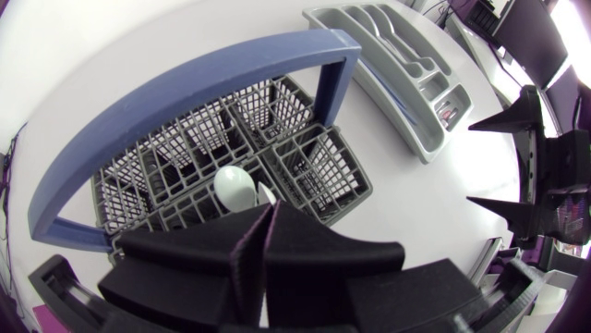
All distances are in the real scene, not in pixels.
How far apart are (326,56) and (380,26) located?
47.5 centimetres

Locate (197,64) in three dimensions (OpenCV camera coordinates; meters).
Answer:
(-0.030, -0.029, 0.062)

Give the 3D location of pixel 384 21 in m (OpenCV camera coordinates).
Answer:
(0.238, -0.313, 0.399)

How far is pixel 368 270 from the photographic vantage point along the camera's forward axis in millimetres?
37

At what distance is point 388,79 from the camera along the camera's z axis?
351 millimetres

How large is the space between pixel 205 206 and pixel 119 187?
8.6cm

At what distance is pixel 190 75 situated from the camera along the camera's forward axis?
0.196ft

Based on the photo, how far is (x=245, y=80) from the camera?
0.07 meters

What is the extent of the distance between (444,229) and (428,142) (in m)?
0.16

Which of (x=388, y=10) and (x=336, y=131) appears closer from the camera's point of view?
(x=336, y=131)

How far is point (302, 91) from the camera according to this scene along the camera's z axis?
0.596ft

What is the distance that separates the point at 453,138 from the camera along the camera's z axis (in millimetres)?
333

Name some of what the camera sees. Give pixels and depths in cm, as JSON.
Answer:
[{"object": "white spoon", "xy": [235, 188], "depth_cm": 11.0}]

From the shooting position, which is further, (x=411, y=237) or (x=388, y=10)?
(x=388, y=10)

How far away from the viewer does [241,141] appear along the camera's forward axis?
164 mm

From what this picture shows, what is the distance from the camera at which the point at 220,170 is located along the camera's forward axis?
4.43 inches

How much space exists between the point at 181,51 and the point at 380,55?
0.39m

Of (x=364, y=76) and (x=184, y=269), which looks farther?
(x=364, y=76)
